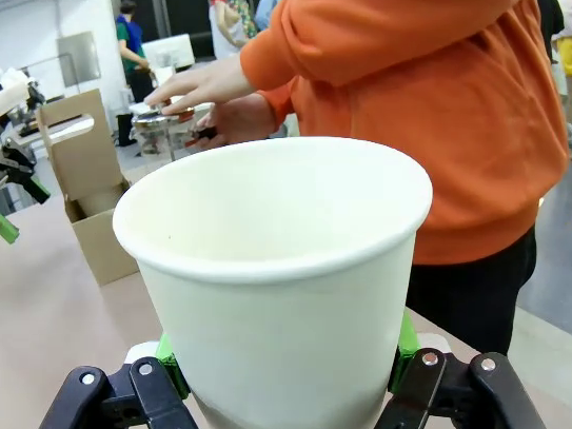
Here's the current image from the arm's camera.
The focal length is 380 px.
What's the distance between pixel x=386, y=99 and pixel x=168, y=424?
A) 132.2 centimeters
B) 66.7 centimeters
C) 33.6 centimeters
D) 262.1 centimeters
C
Pick the farther one: pixel x=386, y=99 or pixel x=168, y=424.
A) pixel x=386, y=99
B) pixel x=168, y=424
A
Calculate the distance from pixel x=559, y=12 to pixel x=296, y=359.
A) 156.4 centimeters
B) 269.4 centimeters
B
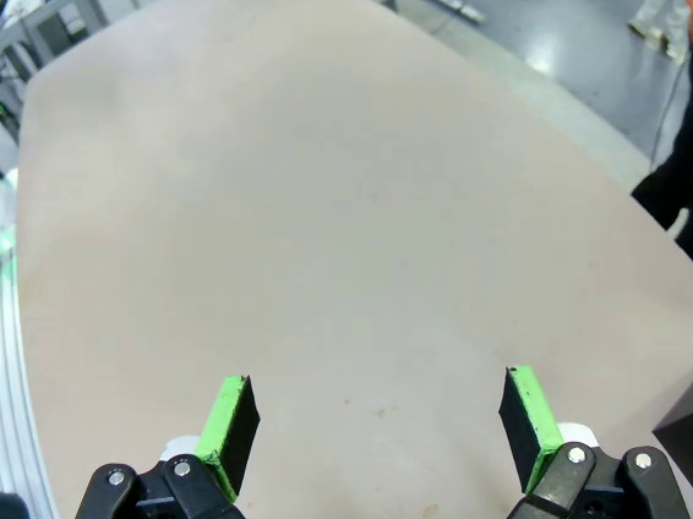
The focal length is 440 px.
What's the distance between pixel x=528, y=339 and pixel x=224, y=169?
A) 33.9 centimeters
B) 9.0 centimeters
C) 17.5 centimeters
A
Pick the farther one: pixel x=647, y=283 or pixel x=14, y=359.
A) pixel x=647, y=283
B) pixel x=14, y=359
B
Calculate the distance from pixel x=579, y=367 to pixel x=9, y=29.
A) 43.1 centimeters
B) 74.9 centimeters
C) 130.2 centimeters
D) 226.5 centimeters
D
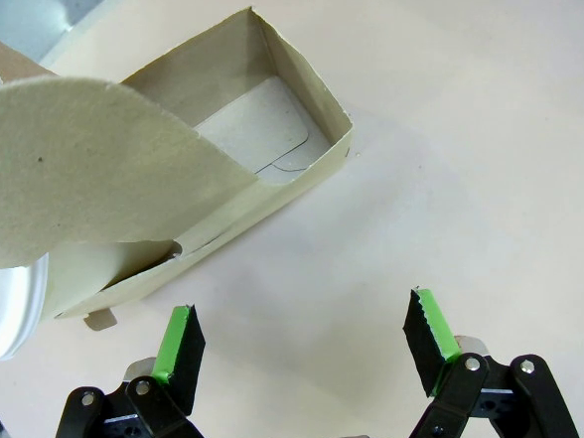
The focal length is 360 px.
What's the distance between pixel x=455, y=67 and pixel x=406, y=249?
A) 28.2 centimeters
B) 56.6 centimeters
C) 14.0 centimeters
D) 113.9 centimeters
C
Calculate the distance from pixel x=408, y=151 to pixel x=92, y=27.
A) 30.2 centimeters
B) 16.2 centimeters
C) 56.4 centimeters
D) 8.7 centimeters
A
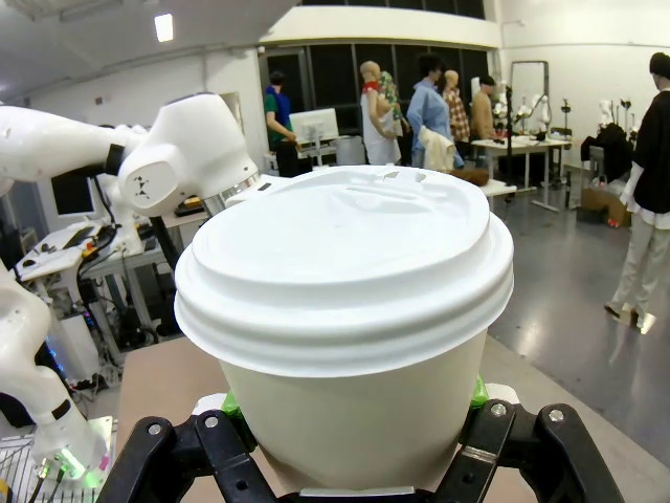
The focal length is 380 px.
What's the distance between pixel x=387, y=27 and pixel x=309, y=41?
A) 526.6 centimeters
B) 273.1 centimeters
C) 73.5 centimeters
D) 141.7 centimeters
D
Calculate the distance from pixel x=322, y=159 to pixel x=275, y=103.
A) 207.9 centimeters
B) 125.6 centimeters
C) 344.1 centimeters
B
